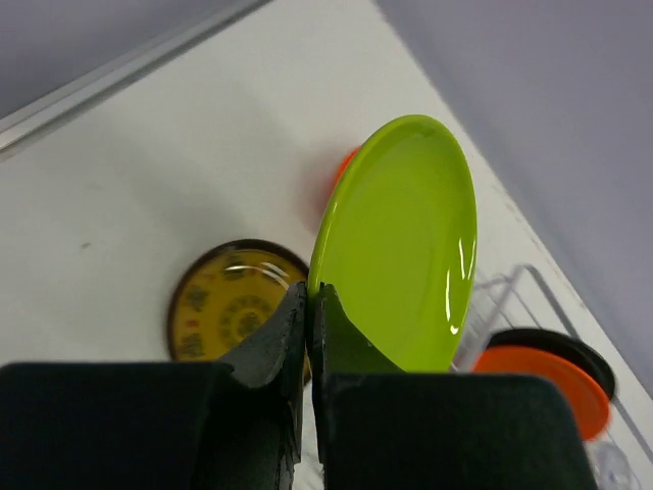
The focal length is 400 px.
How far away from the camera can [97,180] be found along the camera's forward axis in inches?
12.61

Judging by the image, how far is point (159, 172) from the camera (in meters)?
0.347

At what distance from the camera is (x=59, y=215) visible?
30.2 cm

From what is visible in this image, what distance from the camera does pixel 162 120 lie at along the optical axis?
356mm

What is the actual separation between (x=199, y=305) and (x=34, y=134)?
185 millimetres

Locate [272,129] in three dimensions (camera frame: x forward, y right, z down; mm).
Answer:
(415, -63, -124)

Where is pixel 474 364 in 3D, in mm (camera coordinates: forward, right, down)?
(443, 159, 131)

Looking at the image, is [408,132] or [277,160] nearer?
[408,132]

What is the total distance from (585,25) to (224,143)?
418 mm

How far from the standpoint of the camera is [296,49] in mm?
451

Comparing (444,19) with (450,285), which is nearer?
(450,285)

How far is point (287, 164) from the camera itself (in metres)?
0.417

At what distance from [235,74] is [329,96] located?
112mm

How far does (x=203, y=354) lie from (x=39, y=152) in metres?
0.203

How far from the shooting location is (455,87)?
0.575 m

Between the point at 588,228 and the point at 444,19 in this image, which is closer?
the point at 444,19

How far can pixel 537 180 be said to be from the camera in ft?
1.983

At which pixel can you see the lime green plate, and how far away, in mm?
(408, 245), 202 mm
